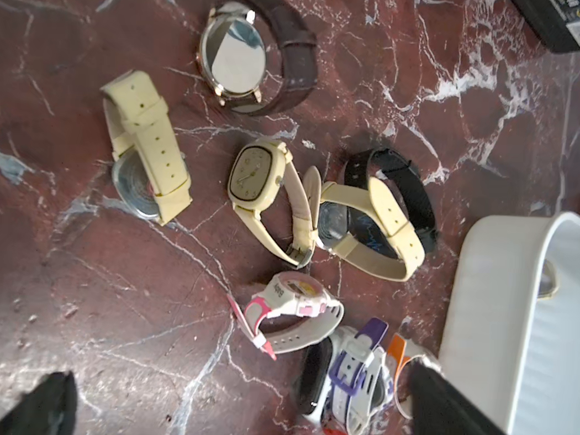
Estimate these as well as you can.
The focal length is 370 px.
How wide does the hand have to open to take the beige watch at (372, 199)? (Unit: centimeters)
approximately 6.6 centimeters
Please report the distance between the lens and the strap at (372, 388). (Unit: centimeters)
approximately 24.2 centimeters
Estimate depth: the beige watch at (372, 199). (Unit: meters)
approximately 0.193 meters
